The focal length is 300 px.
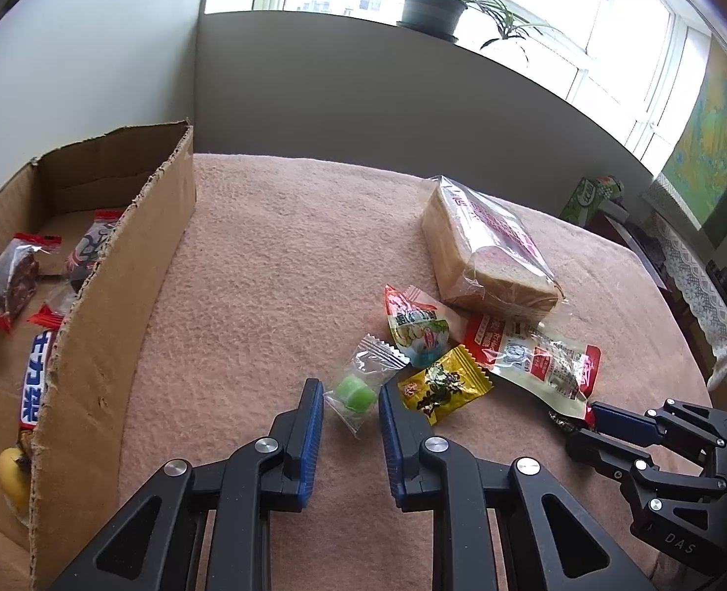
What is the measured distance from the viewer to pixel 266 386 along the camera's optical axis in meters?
0.120

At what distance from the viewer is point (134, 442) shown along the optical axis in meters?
0.085

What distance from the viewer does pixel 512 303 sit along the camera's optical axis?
0.534 feet

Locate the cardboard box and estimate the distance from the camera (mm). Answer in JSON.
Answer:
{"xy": [125, 288], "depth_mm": 90}

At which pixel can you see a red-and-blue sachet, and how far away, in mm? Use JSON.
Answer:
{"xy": [418, 330], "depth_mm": 139}

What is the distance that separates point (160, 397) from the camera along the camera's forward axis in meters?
0.102

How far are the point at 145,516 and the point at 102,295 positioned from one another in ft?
0.223

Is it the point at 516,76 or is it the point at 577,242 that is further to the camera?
the point at 516,76

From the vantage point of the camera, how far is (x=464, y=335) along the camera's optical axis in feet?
0.523

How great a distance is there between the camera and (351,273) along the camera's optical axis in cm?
17.8

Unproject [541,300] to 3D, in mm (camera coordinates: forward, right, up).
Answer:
(163, 109, -2)

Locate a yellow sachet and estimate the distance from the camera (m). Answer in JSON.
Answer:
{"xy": [443, 384], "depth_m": 0.128}

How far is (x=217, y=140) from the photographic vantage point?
0.591 metres

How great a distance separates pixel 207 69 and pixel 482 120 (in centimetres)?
65.0

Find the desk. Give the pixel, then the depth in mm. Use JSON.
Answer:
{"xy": [268, 288], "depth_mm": 156}

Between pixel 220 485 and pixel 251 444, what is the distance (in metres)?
0.016

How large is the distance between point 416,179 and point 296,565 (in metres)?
0.312

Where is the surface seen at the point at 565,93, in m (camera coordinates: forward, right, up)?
(1.122, 1.131, 1.135)

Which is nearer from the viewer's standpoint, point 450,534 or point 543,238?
point 450,534

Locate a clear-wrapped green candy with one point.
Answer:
[355,397]

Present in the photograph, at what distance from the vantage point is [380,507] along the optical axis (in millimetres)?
95

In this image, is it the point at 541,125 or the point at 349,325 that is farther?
the point at 541,125
